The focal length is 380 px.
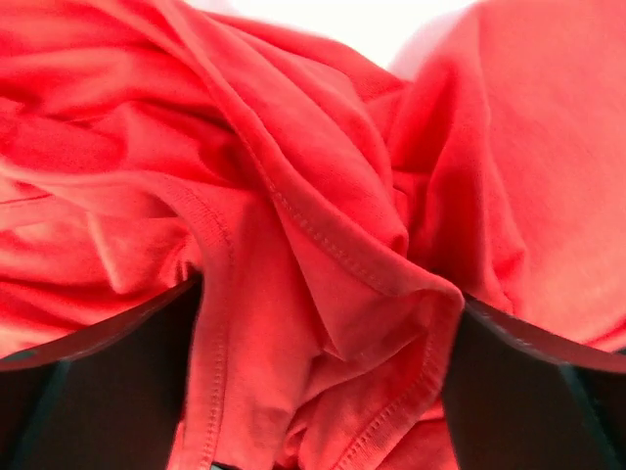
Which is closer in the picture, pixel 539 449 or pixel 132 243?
pixel 539 449

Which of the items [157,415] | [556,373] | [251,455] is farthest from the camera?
[251,455]

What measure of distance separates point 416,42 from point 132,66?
98 mm

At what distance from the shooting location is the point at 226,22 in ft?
0.412

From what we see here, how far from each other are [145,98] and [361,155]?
0.070 m

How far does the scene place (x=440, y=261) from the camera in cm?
12.5

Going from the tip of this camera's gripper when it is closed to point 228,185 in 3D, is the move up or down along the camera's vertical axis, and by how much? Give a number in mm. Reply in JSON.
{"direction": "up", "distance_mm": 33}

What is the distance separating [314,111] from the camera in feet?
0.375

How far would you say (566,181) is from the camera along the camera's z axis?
0.135m

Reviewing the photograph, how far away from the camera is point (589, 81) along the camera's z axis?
13.9 centimetres

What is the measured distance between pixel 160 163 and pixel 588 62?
0.507ft

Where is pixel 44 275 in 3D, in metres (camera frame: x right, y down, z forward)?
(-0.093, 0.012, 0.130)

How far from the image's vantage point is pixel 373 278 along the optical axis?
3.97 inches

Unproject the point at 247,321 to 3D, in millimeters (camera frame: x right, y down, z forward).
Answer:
(-19, 24, 111)

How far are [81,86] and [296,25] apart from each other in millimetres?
73

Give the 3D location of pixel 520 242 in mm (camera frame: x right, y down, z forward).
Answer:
(70, 1, 129)

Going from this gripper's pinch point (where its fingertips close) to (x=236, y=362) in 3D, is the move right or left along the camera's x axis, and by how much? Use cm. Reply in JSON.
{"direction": "left", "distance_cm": 2.1}

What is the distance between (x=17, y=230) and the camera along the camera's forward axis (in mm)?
128

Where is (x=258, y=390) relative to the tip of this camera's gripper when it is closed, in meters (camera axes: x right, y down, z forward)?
(-0.015, 0.028, -0.034)

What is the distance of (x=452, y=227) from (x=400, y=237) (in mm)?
22

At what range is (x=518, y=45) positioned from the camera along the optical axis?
0.138 meters

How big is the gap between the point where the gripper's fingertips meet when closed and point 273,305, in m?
0.039

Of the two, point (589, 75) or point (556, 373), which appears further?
point (589, 75)

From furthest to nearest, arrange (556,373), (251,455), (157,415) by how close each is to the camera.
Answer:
(251,455)
(157,415)
(556,373)

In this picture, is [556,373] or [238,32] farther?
[238,32]

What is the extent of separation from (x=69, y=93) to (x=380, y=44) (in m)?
0.106

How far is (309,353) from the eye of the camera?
117 millimetres
